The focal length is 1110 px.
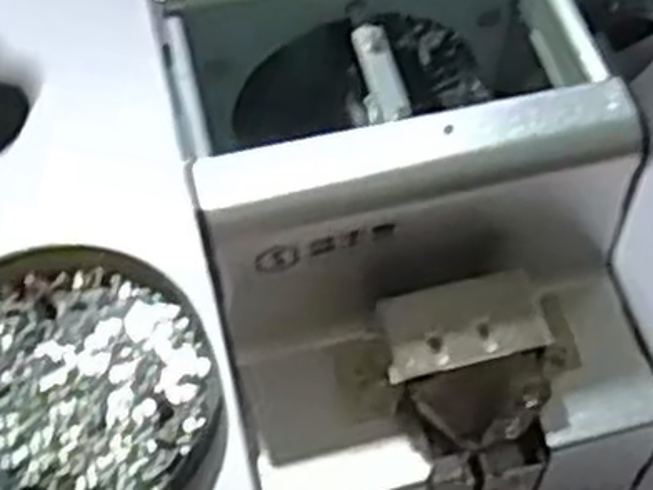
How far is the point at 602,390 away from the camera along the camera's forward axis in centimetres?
32.7

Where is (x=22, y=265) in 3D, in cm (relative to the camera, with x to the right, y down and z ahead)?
(-11.6, 0.8, 43.7)

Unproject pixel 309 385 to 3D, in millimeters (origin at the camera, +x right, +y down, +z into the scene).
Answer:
(-5, 42, 333)

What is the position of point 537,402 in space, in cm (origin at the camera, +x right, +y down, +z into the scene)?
(6.1, 4.5, 31.6)

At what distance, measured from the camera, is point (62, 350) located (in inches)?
16.69

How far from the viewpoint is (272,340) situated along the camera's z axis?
33.4 cm

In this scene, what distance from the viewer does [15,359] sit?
0.422 meters

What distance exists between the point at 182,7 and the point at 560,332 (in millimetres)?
150

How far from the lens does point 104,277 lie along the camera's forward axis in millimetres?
439

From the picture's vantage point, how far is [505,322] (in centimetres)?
31.3

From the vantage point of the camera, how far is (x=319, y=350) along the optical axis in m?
0.335

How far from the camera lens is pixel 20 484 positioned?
0.396m

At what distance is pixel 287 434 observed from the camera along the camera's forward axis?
0.325 m
